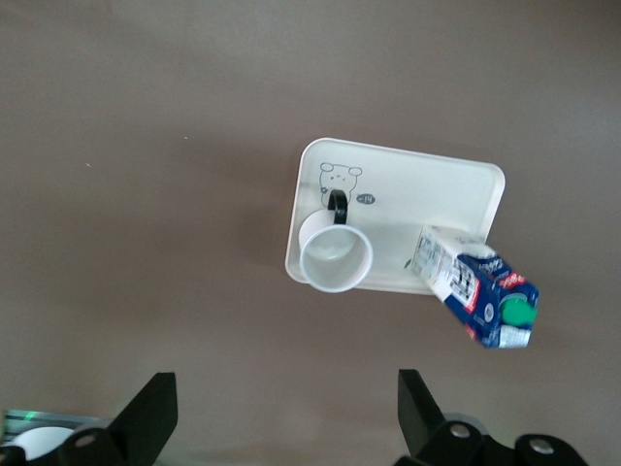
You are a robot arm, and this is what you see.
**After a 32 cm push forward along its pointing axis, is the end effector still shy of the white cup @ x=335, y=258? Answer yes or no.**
yes

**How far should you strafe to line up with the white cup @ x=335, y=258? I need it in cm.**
Roughly 4.3 cm right for the white cup @ x=335, y=258.

